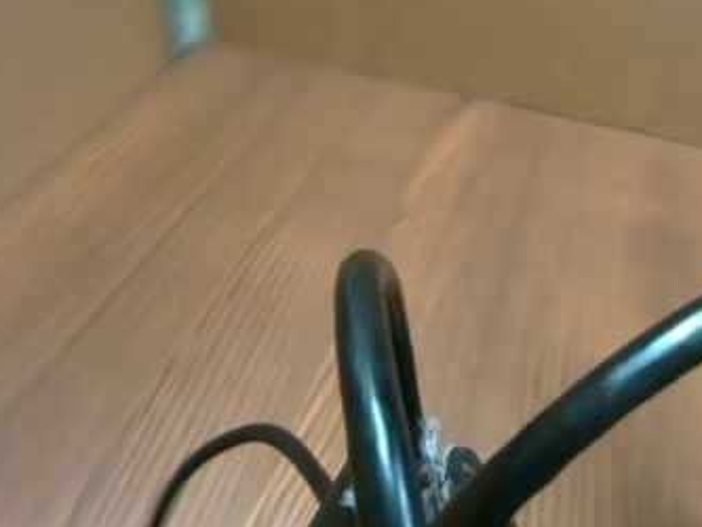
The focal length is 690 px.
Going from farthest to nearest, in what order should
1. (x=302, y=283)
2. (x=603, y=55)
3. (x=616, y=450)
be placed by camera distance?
1. (x=603, y=55)
2. (x=302, y=283)
3. (x=616, y=450)

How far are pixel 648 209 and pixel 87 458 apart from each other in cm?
58.8

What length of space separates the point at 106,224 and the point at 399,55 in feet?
1.373

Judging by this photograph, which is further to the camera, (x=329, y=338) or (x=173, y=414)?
(x=329, y=338)

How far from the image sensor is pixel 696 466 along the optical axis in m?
0.504

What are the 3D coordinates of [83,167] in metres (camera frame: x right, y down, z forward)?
(-0.284, -0.104, 0.765)

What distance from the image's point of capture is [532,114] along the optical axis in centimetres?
85.3

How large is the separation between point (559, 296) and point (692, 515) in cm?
22.2

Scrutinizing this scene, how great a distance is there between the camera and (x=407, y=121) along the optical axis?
2.756ft

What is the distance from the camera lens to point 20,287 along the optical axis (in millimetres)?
642

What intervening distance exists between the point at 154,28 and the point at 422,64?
0.338m

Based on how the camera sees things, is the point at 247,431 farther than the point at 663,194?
No

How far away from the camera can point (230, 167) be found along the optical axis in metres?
0.768

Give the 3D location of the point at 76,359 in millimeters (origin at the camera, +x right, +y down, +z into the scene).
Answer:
(-219, 77, 584)

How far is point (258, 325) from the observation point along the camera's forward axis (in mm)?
608

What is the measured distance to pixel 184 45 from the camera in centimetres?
95.1

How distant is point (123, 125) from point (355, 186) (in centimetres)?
28.9

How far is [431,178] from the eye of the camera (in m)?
0.756

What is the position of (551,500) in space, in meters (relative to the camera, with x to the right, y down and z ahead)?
(0.145, 0.171, 0.487)

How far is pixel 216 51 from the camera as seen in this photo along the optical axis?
0.952 meters

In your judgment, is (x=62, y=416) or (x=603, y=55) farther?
(x=603, y=55)

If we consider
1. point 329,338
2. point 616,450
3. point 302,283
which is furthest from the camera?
point 302,283

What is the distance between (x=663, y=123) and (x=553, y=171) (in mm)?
171
